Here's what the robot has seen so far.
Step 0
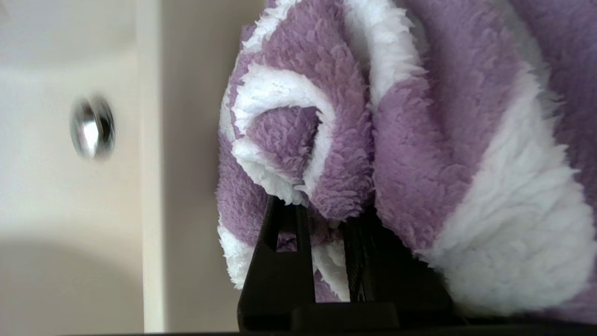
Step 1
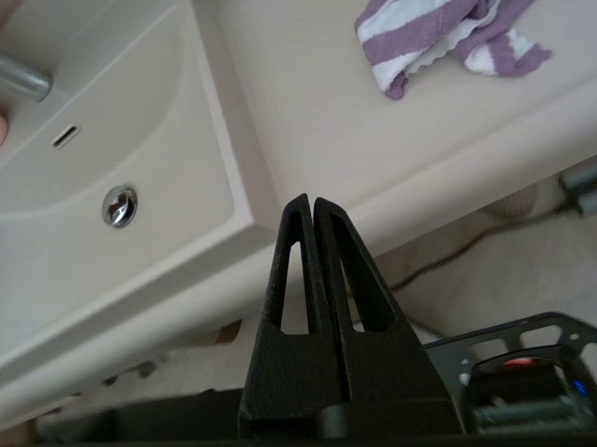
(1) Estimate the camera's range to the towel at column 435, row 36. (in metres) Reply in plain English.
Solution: It's 0.331 metres away.
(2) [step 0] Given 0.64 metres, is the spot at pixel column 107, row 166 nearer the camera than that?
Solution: yep
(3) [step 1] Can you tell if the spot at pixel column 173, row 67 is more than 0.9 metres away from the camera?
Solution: nope
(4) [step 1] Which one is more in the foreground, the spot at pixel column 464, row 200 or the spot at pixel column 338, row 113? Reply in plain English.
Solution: It looks like the spot at pixel column 464, row 200 is nearer.
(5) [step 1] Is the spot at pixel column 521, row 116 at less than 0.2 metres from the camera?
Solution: nope
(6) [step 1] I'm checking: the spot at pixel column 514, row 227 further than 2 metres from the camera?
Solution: nope
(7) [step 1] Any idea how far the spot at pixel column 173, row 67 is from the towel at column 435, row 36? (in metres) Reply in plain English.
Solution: 0.373 metres
